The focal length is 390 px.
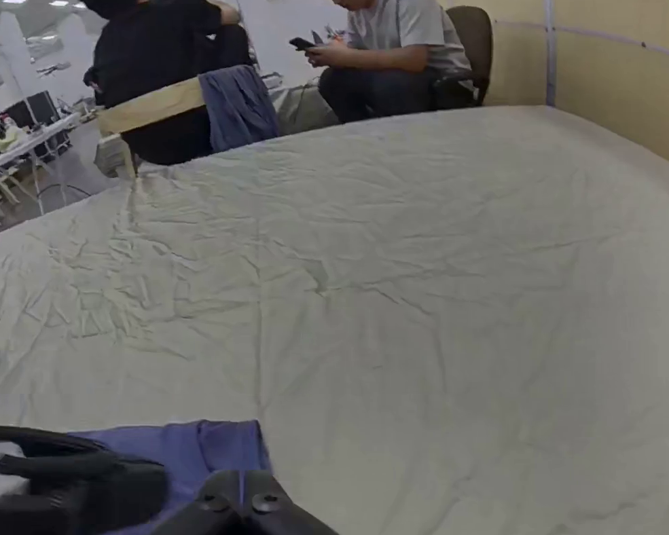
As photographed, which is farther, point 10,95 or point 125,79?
point 10,95

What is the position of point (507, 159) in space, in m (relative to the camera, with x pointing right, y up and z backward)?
(0.360, 0.221, -0.738)

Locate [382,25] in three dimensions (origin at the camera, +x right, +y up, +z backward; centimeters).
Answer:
(22.0, 89.6, -127.4)

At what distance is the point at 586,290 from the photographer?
413 mm

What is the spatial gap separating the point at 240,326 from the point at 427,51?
1220 millimetres

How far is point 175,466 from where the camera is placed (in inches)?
11.05

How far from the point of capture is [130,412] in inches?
13.56

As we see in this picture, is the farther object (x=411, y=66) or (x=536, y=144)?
(x=411, y=66)

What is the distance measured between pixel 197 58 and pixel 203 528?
4.254ft

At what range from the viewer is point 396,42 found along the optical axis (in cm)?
131.2

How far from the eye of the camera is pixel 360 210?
2.063 ft

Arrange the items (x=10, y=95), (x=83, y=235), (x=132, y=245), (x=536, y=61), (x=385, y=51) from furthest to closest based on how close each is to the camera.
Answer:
(x=10, y=95)
(x=536, y=61)
(x=385, y=51)
(x=83, y=235)
(x=132, y=245)

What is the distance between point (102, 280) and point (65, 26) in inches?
322.18

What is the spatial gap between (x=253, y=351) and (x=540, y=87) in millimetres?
1784

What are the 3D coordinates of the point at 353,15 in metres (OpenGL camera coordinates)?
(0.119, 0.963, -1.298)

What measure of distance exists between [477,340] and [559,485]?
167mm

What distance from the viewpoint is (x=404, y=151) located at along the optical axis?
83.3cm

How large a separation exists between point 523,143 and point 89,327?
94.3cm

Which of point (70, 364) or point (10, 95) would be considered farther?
point (10, 95)

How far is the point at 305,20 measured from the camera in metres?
5.539

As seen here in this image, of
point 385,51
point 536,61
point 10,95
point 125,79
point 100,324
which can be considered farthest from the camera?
point 10,95

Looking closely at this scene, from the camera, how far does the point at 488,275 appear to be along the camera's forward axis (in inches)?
17.96

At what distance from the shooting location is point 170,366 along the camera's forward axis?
0.395 m
